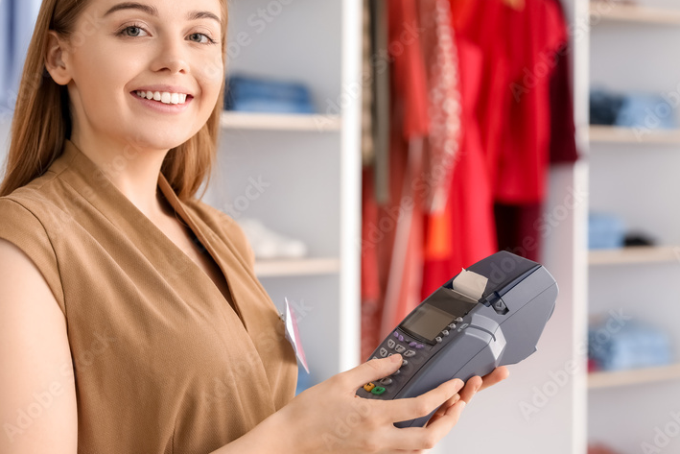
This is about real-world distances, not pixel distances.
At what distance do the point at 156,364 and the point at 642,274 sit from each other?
269 centimetres

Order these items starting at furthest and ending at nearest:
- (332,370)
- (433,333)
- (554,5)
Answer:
(554,5), (332,370), (433,333)

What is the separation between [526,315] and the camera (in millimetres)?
1028

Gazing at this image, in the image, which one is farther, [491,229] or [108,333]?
[491,229]

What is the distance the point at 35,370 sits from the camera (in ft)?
2.72

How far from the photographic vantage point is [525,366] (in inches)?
117

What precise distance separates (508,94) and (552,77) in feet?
0.50

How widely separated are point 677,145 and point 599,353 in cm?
76

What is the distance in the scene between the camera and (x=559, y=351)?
290 centimetres

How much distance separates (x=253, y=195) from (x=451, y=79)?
64 cm

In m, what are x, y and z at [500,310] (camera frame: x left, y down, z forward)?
(-0.17, 0.09, 1.02)

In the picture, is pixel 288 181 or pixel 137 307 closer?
pixel 137 307

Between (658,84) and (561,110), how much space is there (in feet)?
1.96

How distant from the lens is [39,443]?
0.82 m

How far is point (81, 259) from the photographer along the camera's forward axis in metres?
0.91

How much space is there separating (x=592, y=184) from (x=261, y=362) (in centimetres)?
262

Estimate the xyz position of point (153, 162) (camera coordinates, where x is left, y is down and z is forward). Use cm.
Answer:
(22, -8, 110)

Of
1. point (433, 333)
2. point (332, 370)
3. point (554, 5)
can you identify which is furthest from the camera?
point (554, 5)

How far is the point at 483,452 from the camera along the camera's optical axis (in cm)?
307

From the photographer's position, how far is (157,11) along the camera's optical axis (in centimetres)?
100

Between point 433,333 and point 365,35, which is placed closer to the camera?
point 433,333

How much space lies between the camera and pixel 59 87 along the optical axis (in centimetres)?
108

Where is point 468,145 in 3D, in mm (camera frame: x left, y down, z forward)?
(-372, -236, 2713)
